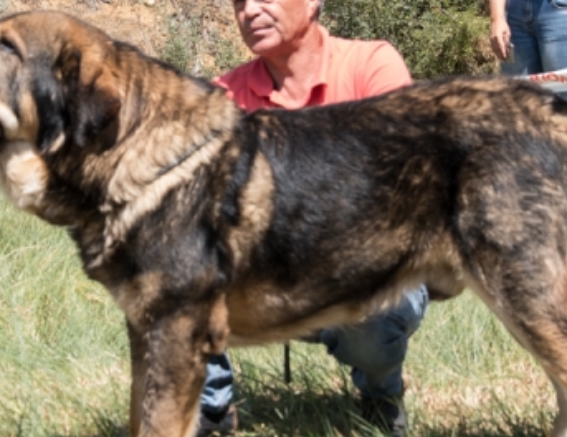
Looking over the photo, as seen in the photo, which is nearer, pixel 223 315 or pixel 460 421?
pixel 223 315

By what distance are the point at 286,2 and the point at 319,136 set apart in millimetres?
827

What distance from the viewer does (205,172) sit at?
11.8 feet

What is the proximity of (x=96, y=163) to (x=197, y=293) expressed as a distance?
504 mm

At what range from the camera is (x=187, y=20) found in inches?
573

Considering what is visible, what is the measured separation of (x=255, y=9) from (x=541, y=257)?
1484mm

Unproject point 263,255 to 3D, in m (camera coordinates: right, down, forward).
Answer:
(-0.06, 0.12, 3.63)

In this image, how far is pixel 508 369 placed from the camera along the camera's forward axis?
4.83m

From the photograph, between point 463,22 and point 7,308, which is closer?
point 7,308

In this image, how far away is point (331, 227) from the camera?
366cm

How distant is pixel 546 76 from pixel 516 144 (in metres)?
3.07

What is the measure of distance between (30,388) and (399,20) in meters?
9.92

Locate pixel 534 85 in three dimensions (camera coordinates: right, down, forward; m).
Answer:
(0.81, -0.43, 3.82)

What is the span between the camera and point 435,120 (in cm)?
369

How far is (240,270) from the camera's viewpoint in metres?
3.62

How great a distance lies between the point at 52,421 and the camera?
4.36 m

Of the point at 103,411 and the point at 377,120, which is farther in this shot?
the point at 103,411

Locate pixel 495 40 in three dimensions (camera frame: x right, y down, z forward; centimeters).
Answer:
(118, -99, 657)

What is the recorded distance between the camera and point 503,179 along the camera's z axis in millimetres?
3572

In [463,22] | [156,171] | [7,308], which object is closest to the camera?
[156,171]

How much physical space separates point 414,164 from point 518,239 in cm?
40

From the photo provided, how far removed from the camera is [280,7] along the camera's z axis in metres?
4.33

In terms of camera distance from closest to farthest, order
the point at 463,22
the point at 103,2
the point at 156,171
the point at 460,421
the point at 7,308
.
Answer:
the point at 156,171 < the point at 460,421 < the point at 7,308 < the point at 463,22 < the point at 103,2
